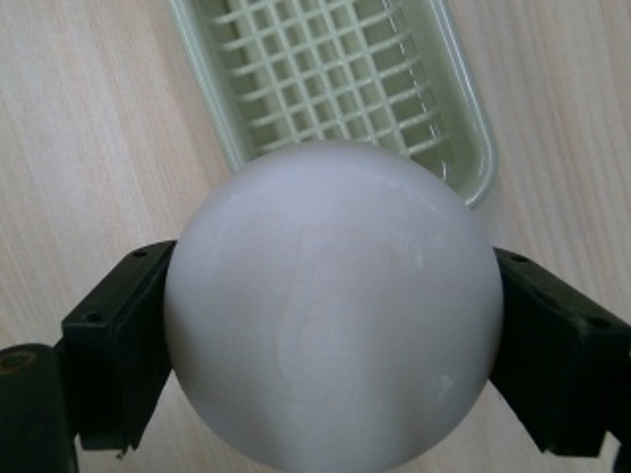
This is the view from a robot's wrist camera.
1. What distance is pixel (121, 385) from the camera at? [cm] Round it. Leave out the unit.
6
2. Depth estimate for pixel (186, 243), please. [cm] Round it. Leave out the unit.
7
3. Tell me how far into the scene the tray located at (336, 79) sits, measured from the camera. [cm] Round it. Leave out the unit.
16
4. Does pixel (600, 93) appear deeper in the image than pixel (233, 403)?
Yes.
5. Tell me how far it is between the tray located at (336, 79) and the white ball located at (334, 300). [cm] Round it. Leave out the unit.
11
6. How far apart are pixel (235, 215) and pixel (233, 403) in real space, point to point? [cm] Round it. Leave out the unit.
3
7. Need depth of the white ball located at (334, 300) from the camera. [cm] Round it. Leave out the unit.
7
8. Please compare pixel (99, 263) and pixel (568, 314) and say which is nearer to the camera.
pixel (568, 314)
